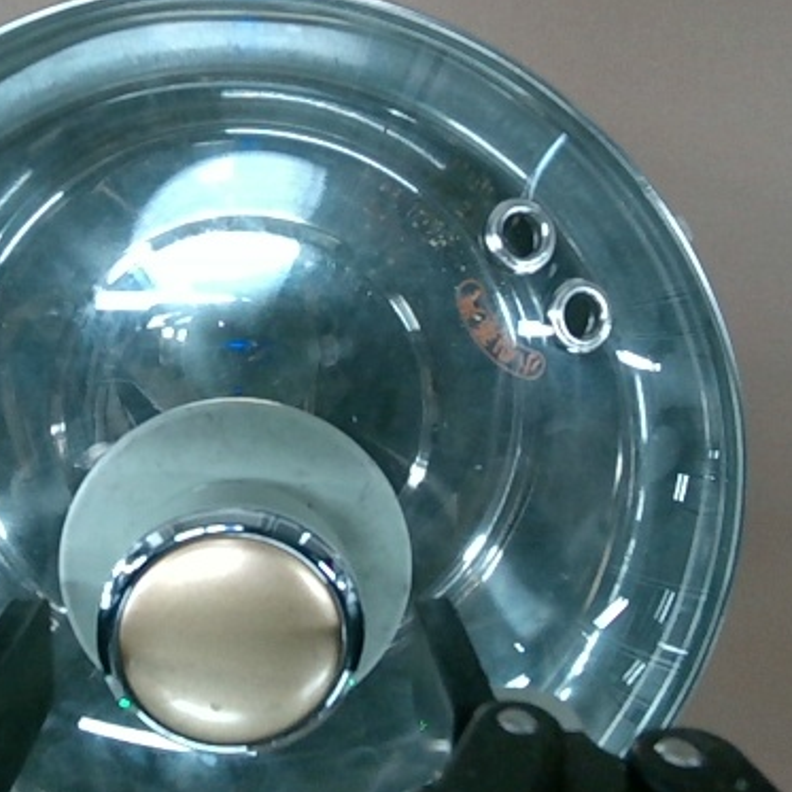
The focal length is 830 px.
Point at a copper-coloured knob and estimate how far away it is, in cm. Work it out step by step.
Pixel: (230, 631)
Edges: (149, 718), (308, 559)
Size in the image = sqrt((308 - 149)^2 + (718 - 559)^2) = 225 px
Real size ≈ 4.0 cm
Depth = focal length * real size / size in the image = 830 * 4.0 / 225 = 14.8 cm
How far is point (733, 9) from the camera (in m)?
0.314
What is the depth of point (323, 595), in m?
0.140
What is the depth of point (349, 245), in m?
0.241
